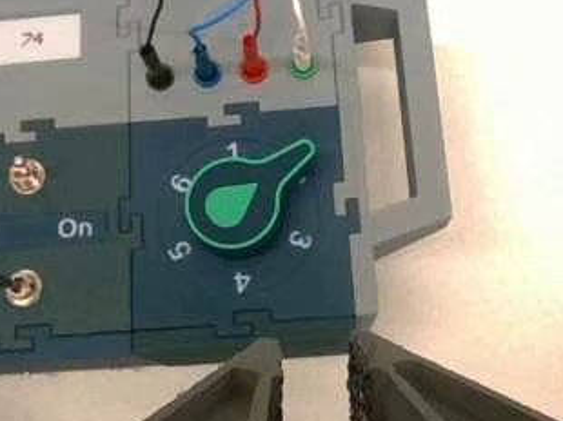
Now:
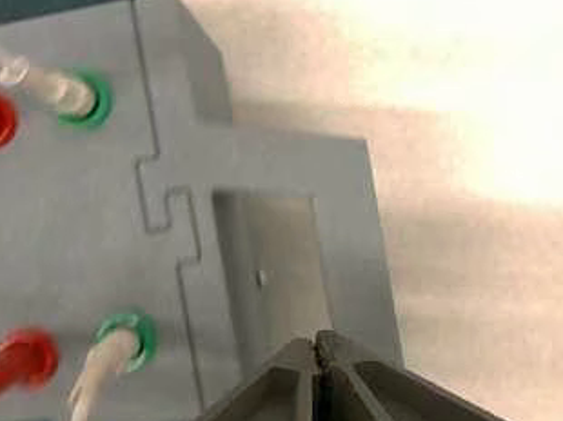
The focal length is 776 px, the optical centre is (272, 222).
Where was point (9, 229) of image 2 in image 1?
[251, 14]
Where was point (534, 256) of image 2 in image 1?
[510, 125]
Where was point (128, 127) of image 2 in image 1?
out of view
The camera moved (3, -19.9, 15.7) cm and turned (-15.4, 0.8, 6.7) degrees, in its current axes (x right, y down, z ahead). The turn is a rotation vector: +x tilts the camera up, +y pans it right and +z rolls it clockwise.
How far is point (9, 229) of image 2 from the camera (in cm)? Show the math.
Same point in image 1: (251, 14)
Lens distortion: small
Without the rotation = (251, 14) rotated by (15.4, -0.8, -6.7) degrees = (197, -228)
Parallax in y = -228 - 229 = -457 px
Pixels from centre = -228 - 222 = -450 px
Depth = (focal length · move down - pixels from centre · move ahead) / parallax = (776 · (-19.9) - (-450) · 15.7) / (-457) = (-15442.4 - (-7065)) / (-457) = -8377.4 / (-457) = 18.3 cm
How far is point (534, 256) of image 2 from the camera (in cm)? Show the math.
Same point in image 1: (510, 125)
Lens distortion: small
Without the rotation = (510, 125) rotated by (15.4, -0.8, -6.7) degrees = (490, -128)
Parallax in y = -128 - 256 = -384 px
Pixels from centre = -128 - 222 = -350 px
Depth = (focal length · move down - pixels from centre · move ahead) / parallax = (776 · (-19.9) - (-350) · 15.7) / (-384) = (-15442.4 - (-5495)) / (-384) = -9947.4 / (-384) = 25.9 cm
